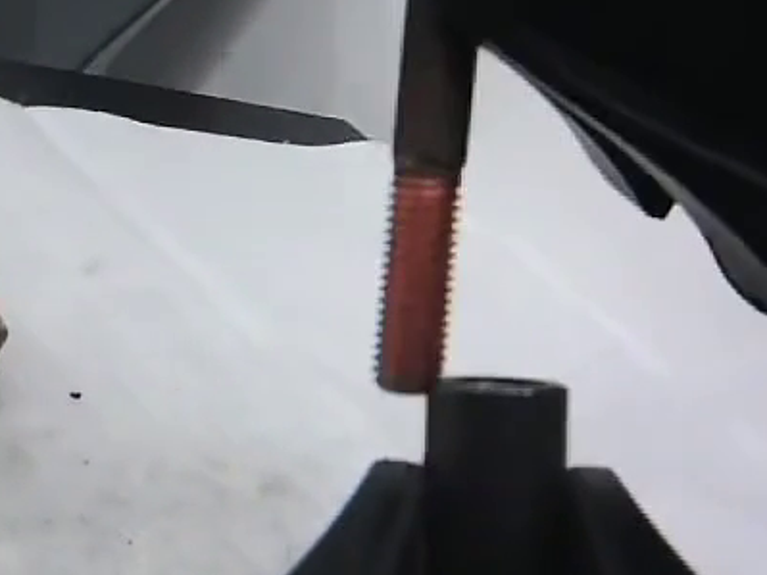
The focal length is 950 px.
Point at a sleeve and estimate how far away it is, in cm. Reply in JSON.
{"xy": [498, 425], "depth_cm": 10.8}
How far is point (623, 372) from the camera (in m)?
0.71
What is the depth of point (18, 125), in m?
0.53
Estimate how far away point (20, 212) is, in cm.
45.6
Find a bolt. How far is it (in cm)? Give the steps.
Pixel: (420, 281)
Edge pixels: (407, 393), (440, 25)
Span in pixels = √((440 - 407)² + (393 - 25)²) = 369 px
Physical span ≈ 4.2 cm
Depth = focal length × physical span / span in pixels = 950 × 4.2 / 369 = 10.8 cm
